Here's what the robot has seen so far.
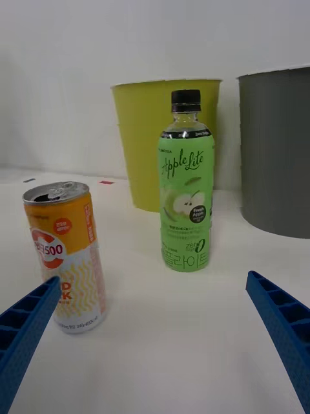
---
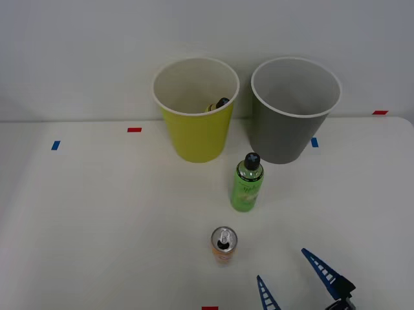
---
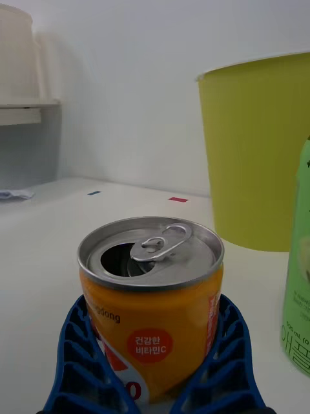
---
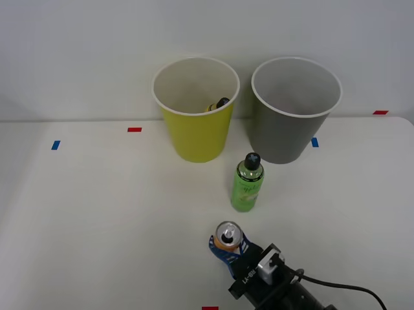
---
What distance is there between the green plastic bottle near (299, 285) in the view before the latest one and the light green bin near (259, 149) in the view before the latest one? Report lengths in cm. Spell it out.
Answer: eighteen centimetres
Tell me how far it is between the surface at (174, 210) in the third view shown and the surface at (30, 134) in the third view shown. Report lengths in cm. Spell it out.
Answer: eighty-two centimetres
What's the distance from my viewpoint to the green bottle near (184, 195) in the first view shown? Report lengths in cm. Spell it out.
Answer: twenty-seven centimetres
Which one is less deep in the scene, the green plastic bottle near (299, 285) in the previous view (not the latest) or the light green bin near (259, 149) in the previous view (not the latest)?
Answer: the green plastic bottle
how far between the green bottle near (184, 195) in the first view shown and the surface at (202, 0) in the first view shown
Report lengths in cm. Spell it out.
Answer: forty-two centimetres
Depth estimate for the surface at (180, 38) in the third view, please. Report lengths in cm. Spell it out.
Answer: fifty centimetres
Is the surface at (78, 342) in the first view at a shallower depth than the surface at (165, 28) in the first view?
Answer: yes
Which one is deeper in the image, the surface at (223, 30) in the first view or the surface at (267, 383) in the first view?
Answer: the surface at (223, 30) in the first view
